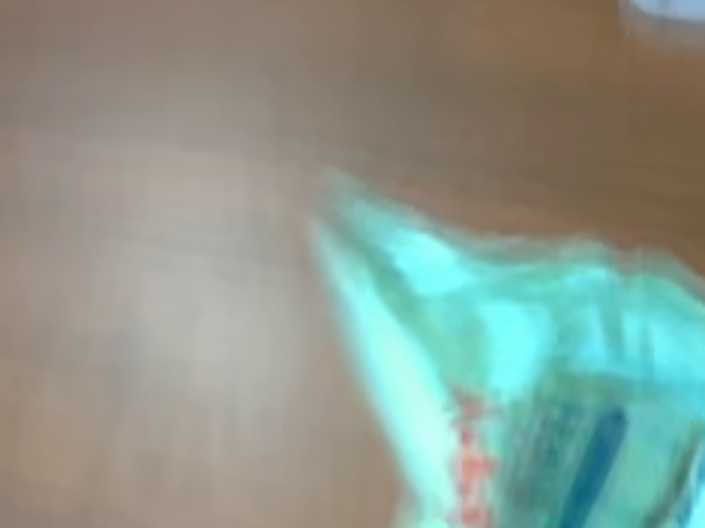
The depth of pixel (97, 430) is thirty-eight centimetres.
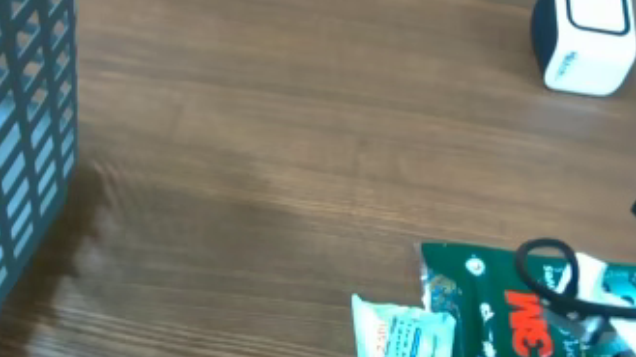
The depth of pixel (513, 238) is fifty-four centimetres.
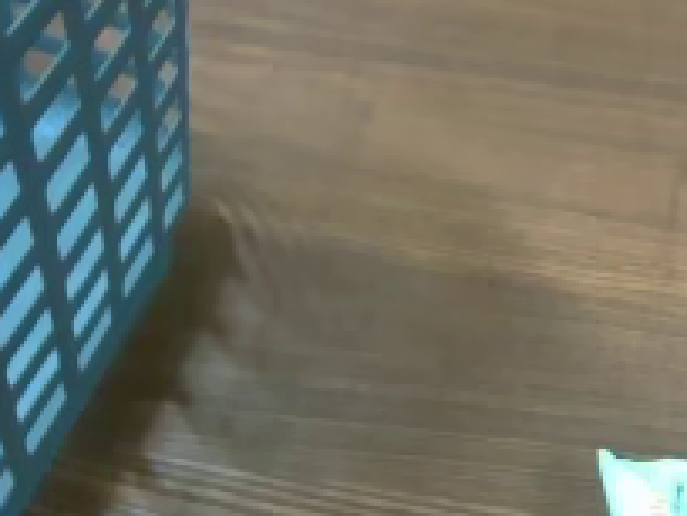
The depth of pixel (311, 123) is fifty-seven centimetres.
